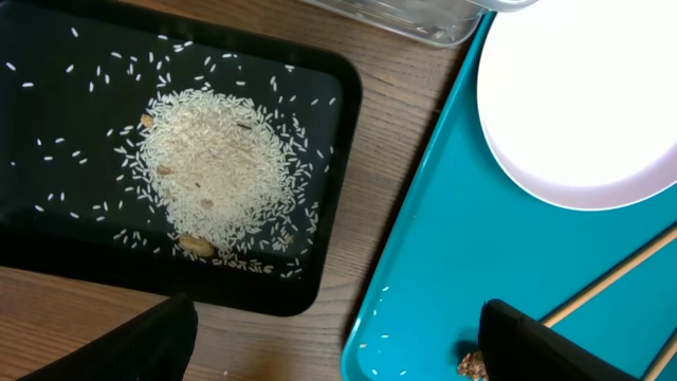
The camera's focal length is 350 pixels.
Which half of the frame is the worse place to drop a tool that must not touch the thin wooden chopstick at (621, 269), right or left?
Right.
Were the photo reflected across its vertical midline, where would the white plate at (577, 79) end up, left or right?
Left.
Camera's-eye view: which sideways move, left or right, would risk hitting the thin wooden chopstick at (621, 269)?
Right.
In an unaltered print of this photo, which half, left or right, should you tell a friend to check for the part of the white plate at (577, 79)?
Right.
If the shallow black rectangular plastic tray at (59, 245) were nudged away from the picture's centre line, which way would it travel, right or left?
Left.
